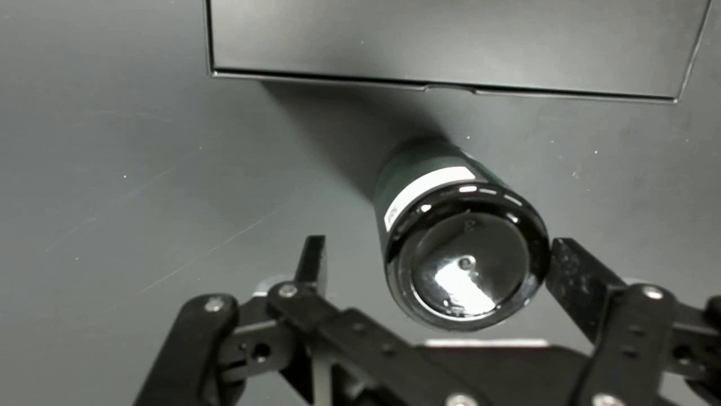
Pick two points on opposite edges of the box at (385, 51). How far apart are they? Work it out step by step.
True size ≈ 19.9 cm
Endpoints: (208, 51), (697, 51)
Apparent size = 697 − 208 = 489 px
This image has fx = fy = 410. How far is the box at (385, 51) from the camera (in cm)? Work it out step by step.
Distance from the camera = focal length × true size ÷ apparent size = 410 × 19.9 ÷ 489 = 16.7 cm
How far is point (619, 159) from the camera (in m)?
0.266
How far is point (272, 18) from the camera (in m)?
0.160
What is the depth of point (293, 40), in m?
0.163
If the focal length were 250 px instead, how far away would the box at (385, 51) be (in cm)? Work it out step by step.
Distance from the camera = focal length × true size ÷ apparent size = 250 × 19.9 ÷ 489 = 10.2 cm
